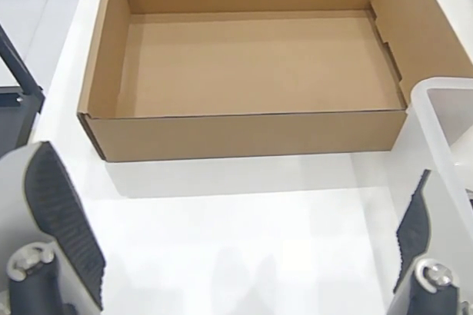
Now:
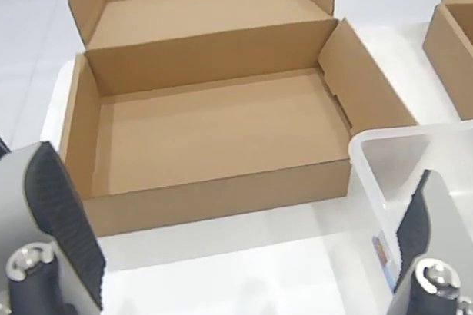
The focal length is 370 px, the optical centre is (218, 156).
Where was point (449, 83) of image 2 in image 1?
out of view
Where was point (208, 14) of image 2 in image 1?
out of view
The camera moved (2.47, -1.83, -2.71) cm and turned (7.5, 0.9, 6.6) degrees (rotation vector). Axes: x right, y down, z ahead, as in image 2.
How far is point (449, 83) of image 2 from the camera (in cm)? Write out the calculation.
In image 1: out of view, so can't triangulate
Estimated depth: about 43.6 cm
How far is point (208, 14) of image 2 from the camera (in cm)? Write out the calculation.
In image 1: out of view, so can't triangulate
Estimated depth: about 49.7 cm
